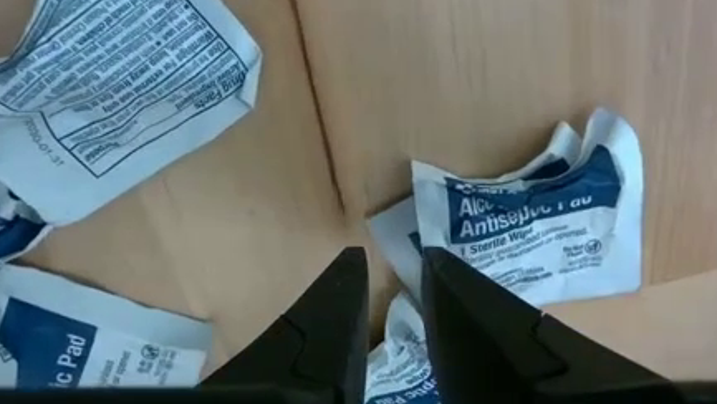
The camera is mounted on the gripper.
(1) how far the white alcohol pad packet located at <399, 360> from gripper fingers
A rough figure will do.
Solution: 0.03 m.
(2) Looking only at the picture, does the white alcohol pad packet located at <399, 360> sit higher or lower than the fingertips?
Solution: Lower.
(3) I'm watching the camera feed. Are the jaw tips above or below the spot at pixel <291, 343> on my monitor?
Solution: Above.
